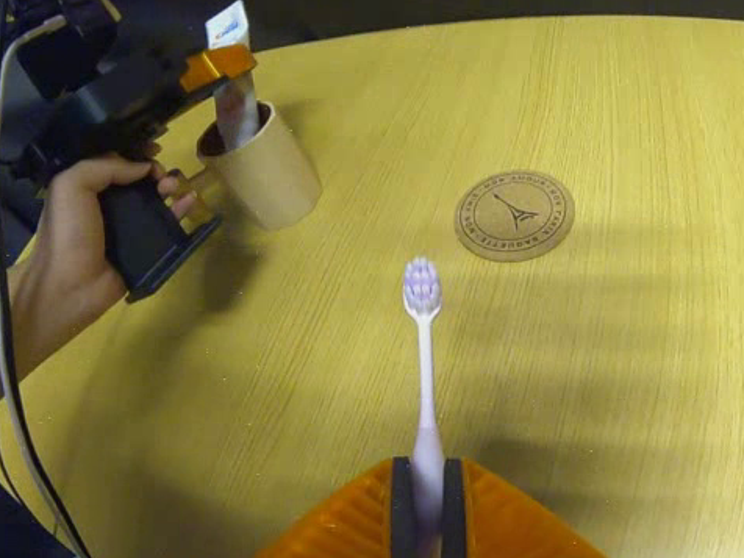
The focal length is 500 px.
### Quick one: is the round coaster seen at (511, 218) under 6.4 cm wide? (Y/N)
N

